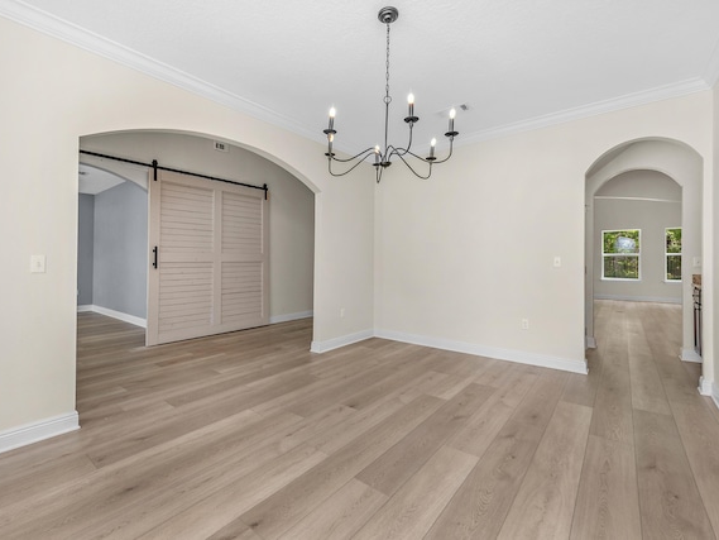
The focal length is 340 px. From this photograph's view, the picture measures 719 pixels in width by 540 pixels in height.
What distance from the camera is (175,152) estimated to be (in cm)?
467

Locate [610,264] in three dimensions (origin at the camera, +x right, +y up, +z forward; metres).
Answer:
(7.65, 0.15, 10.79)

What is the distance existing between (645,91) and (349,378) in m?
3.89

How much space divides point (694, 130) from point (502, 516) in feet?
12.1

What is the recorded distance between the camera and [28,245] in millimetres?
2114

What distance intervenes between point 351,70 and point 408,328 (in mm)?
3364

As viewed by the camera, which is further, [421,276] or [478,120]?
[421,276]

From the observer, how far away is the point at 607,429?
8.17 ft

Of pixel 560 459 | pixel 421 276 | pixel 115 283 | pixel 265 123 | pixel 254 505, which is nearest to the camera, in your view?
pixel 254 505

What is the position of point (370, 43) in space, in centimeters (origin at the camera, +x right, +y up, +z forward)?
(8, 167, 252)

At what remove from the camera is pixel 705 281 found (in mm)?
3155

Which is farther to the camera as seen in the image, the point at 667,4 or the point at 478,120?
the point at 478,120

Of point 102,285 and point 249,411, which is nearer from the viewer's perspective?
point 249,411

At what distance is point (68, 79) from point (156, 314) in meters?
3.04

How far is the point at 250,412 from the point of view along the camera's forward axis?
261 centimetres

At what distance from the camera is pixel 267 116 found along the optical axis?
362 cm

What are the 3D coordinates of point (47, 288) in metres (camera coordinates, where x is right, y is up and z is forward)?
(-2.10, -0.13, 2.20)

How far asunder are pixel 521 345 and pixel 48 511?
13.8 feet

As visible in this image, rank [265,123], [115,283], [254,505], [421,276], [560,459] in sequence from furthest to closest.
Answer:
[115,283], [421,276], [265,123], [560,459], [254,505]

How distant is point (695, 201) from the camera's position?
413cm

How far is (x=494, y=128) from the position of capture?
4128mm

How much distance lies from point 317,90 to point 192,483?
3221 mm

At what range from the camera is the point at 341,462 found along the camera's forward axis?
2.00 meters
